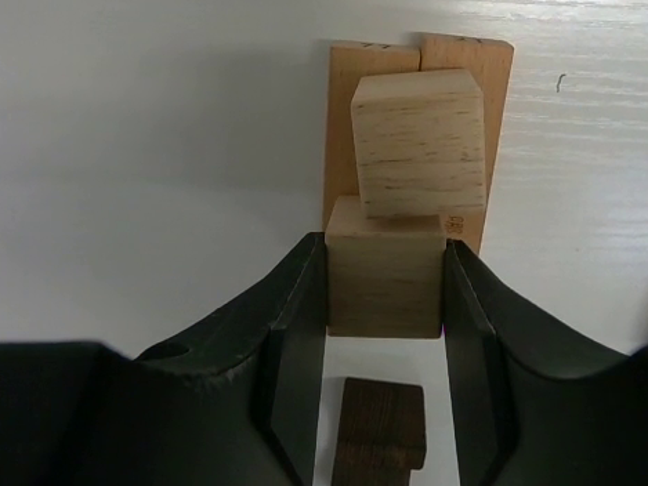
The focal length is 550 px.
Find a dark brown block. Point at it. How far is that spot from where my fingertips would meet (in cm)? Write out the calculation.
Where the fingertips would meet: at (382, 251), depth ≈ 14.9 cm
Dark brown block: at (380, 432), depth ≈ 18.1 cm
Forward = object depth − fingertip depth = 18.1 − 14.9 = 3.2 cm
Right of the fingertips ≈ -0.1 cm
Down from the fingertips ≈ 6.5 cm
Straight-line distance = √(forward² + right² + down²) = √(3.2² + (-0.1)² + 6.5²) = 7.2 cm
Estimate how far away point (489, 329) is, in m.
0.08
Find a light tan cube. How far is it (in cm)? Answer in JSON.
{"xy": [383, 287], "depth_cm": 13.6}
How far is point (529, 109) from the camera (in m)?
0.17
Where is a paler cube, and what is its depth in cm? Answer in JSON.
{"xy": [417, 142], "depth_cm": 12.3}
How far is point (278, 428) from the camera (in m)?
0.08
